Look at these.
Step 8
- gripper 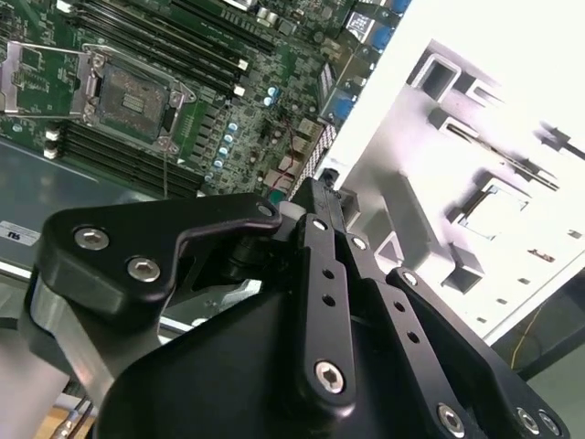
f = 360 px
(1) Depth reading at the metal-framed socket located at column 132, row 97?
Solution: Somewhere near 12.9 inches.
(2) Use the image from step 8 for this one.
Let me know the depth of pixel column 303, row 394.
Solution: Depth: 2.4 inches.
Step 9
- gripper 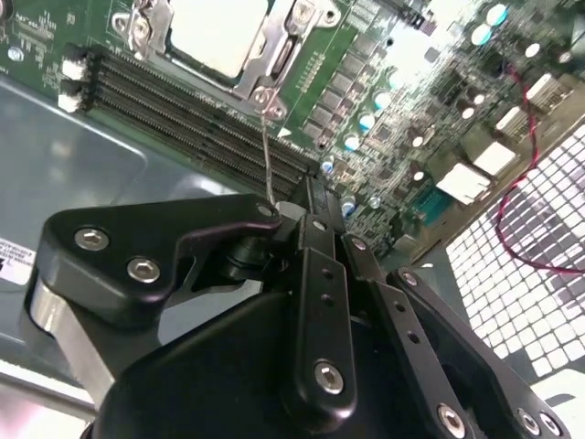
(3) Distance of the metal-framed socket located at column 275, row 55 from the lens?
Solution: Its depth is about 7.4 inches.
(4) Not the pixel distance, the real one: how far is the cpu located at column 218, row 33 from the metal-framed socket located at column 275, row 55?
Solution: Looks like 1.2 inches.
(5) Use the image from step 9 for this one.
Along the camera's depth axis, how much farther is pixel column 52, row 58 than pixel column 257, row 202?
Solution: Something like 3.6 inches.
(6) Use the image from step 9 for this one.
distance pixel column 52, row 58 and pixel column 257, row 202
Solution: Best guess: 7.0 inches.
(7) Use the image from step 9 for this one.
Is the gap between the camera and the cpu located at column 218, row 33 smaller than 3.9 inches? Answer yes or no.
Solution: no
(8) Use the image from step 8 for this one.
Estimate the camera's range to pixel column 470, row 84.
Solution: Roughly 12.0 inches.
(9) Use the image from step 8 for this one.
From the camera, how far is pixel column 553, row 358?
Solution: Close to 67.2 inches.
